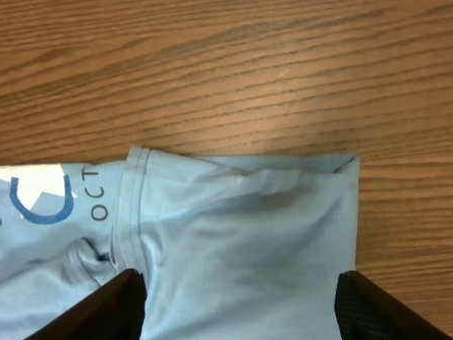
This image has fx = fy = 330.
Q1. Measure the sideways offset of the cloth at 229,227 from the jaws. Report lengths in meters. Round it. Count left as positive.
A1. 0.01

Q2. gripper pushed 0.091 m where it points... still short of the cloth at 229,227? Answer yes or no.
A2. yes

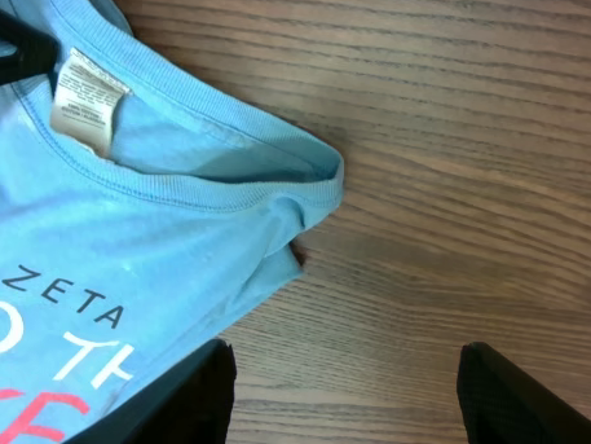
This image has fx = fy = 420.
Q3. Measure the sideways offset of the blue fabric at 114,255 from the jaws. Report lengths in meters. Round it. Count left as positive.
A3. 0.14

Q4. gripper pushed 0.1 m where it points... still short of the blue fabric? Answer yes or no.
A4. yes

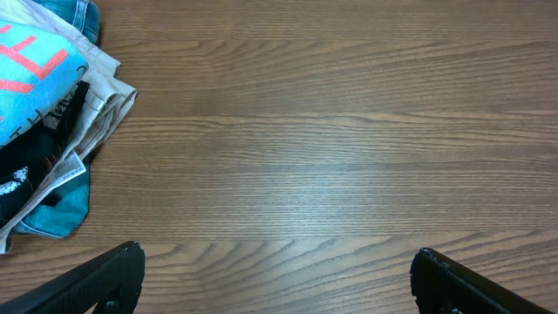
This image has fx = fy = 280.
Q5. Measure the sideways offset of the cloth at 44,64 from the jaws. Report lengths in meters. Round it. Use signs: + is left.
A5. 0.19

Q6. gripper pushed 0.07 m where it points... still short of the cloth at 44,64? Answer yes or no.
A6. yes

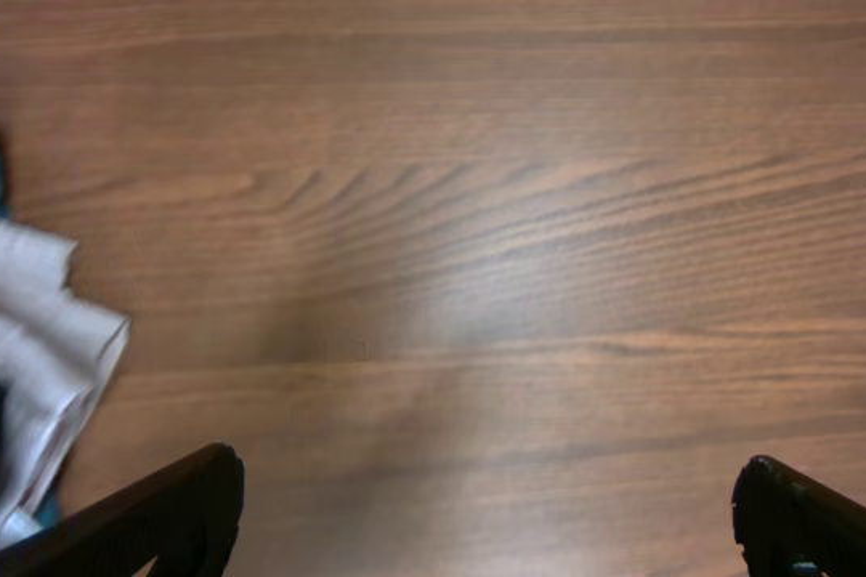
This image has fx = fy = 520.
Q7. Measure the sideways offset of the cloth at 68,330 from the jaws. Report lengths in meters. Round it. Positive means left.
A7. 0.24

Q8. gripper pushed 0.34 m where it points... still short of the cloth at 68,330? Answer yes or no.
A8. no

